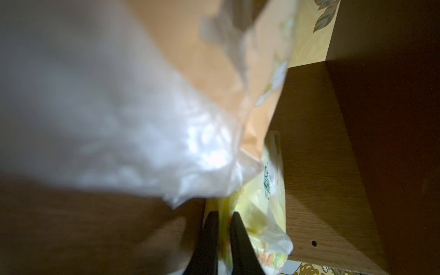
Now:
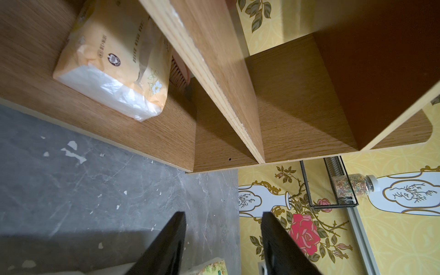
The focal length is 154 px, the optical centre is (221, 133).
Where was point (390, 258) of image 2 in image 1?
out of view
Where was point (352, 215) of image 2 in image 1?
out of view
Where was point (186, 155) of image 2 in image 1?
hidden
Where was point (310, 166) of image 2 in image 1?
hidden
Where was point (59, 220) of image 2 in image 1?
out of view
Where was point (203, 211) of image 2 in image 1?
out of view
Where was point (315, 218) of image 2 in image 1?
out of view
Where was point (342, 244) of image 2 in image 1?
out of view
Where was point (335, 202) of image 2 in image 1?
out of view
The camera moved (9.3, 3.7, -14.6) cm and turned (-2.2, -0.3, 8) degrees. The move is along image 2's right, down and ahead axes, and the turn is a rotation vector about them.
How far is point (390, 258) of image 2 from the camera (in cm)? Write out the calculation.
Match in image 1: out of view, so can't triangulate
Depth by eye: about 47.1 cm
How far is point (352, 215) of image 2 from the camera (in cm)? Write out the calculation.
Match in image 1: out of view, so can't triangulate
Depth by eye: about 52.2 cm
